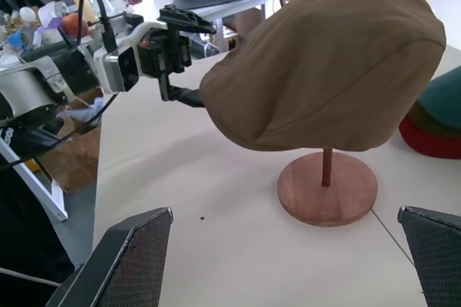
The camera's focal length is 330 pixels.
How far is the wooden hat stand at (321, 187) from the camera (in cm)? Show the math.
Physical size: about 13.6 cm
Edge pixels: (277, 187), (376, 187)
Apparent size = 376 - 277 = 99 px
Distance = focal length * physical size / apparent size = 330 * 13.6 / 99 = 45.3 cm
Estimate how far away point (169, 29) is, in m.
0.387
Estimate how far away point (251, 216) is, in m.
0.453
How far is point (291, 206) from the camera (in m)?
0.445
